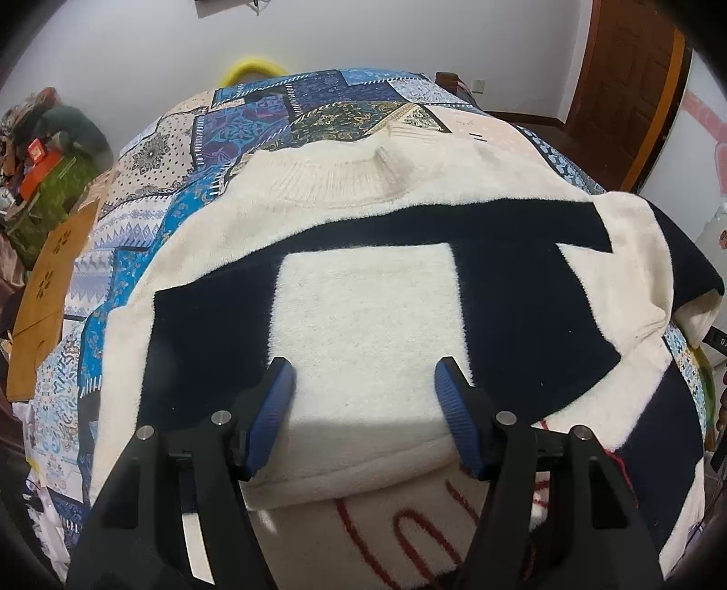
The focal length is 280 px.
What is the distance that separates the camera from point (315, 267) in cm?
14.5

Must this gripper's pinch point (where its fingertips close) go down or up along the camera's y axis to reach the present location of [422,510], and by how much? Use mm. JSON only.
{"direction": "down", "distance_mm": 42}

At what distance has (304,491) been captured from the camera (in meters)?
0.081

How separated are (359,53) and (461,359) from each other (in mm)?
1485

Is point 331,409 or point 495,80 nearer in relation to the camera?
point 331,409

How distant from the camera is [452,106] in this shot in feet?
1.344

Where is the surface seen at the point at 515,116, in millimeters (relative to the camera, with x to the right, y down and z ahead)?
(1061, -1247, 1474)

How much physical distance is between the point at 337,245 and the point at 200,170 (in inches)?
13.72

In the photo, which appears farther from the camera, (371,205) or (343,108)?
(343,108)

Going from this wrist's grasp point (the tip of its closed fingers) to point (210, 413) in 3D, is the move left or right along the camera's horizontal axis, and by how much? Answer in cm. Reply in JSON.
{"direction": "left", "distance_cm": 7.2}

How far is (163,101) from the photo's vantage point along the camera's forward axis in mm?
835

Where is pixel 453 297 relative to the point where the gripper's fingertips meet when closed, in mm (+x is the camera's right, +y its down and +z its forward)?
(47, -32, 12)

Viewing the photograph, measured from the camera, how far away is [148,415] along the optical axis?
11.6 centimetres

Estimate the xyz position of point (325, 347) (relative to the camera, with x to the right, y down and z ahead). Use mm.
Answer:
(-18, 25, 123)

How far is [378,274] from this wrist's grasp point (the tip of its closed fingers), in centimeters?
4.7

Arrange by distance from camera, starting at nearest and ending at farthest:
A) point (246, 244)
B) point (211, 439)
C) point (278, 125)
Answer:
point (211, 439)
point (246, 244)
point (278, 125)

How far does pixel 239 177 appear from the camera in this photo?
0.641ft

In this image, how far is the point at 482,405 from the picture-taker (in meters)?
0.081

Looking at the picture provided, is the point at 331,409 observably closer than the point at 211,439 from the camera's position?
No

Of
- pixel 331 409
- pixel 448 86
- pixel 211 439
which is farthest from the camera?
pixel 448 86

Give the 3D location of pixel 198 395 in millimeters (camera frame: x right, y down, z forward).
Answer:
(-83, 52, 115)

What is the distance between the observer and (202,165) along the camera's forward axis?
0.376 meters

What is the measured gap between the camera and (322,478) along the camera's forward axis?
0.086 meters

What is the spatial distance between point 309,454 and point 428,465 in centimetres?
4.5

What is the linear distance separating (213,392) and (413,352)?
0.322ft

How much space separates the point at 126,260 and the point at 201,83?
116.5 centimetres

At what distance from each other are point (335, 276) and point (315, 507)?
0.350 ft
